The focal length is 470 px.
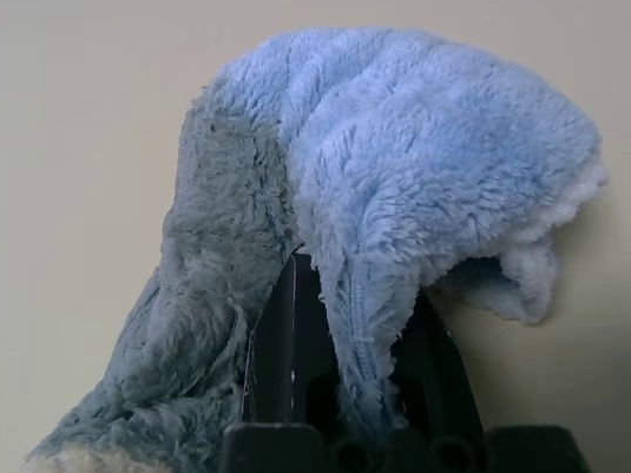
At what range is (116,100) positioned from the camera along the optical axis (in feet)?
0.611

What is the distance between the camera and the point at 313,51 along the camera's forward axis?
0.389 ft

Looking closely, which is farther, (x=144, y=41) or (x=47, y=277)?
(x=144, y=41)

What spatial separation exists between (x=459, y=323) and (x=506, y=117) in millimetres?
55

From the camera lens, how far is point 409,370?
0.081m

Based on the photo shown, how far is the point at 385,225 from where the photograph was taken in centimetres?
8.8

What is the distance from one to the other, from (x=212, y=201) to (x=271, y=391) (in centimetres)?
5.6

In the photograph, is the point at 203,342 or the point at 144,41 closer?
the point at 203,342

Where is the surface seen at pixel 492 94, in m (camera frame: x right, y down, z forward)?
(0.040, -0.032, 0.104)

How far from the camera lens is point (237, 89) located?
11.9 cm

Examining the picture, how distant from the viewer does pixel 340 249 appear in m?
0.089

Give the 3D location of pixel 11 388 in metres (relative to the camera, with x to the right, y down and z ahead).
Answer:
(-0.088, 0.044, 0.132)

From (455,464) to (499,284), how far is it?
0.208ft

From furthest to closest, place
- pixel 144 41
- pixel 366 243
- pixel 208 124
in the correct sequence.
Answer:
pixel 144 41 → pixel 208 124 → pixel 366 243

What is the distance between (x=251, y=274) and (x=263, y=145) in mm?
33

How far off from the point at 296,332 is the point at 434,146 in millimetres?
47

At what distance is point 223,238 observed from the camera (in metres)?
0.116

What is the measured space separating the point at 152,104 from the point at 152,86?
0.036ft

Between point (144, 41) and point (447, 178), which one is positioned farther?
point (144, 41)

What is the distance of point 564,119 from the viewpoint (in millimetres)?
103

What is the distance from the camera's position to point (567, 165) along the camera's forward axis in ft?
0.329

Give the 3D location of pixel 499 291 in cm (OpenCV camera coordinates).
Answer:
(4.7, 1.4, 11.9)

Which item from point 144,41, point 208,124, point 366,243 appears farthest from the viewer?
point 144,41
